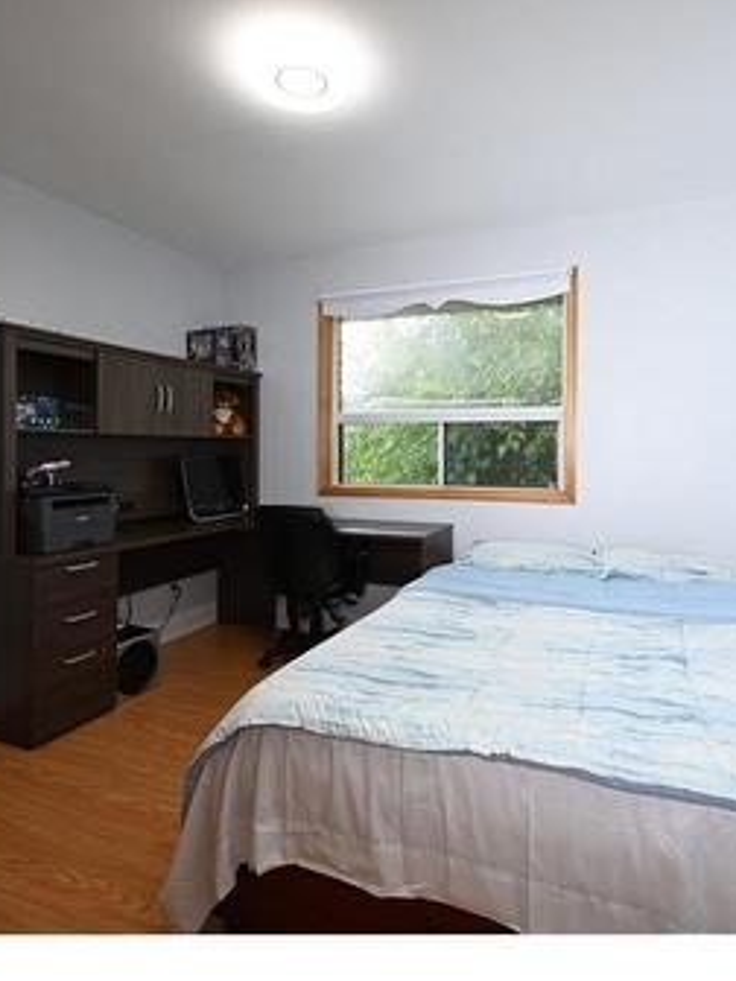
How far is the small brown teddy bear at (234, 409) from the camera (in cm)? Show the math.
Opposite edges: (229, 385), (229, 437)
True size ≈ 35.4 cm
Size in the image = 437 − 385 = 52 px
Focal length ≈ 530 px
Depth = focal length × true size / size in the image = 530 × 35.4 / 52 = 360.8 cm
